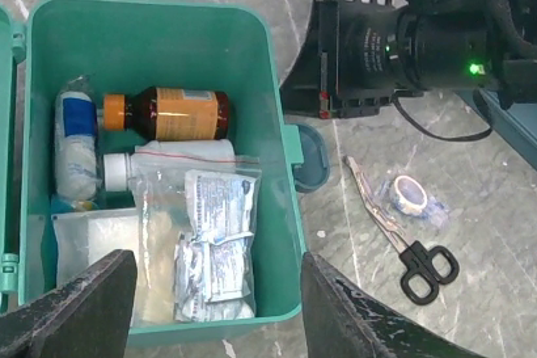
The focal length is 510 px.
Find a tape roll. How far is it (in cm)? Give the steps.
Pixel: (409, 196)
Edges: (392, 196), (426, 196)
Size in pixels = 426 - 392 = 34 px
Physical size: about 3.1 cm
Depth = focal length * physical size / size in pixels = 510 * 3.1 / 34 = 46.5 cm
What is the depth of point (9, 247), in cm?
27.6
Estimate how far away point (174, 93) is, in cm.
40.8
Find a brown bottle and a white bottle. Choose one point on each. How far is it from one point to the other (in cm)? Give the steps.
Brown bottle: pixel (161, 113), depth: about 40.0 cm
White bottle: pixel (121, 165), depth: about 38.5 cm
Gap across the image: about 5.1 cm
Depth gap = 40.0 - 38.5 = 1.5 cm
Straight-line distance = sqrt(gap across the image^2 + depth gap^2) = sqrt(5.1^2 + 1.5^2) = 5.3 cm
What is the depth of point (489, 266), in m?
0.470
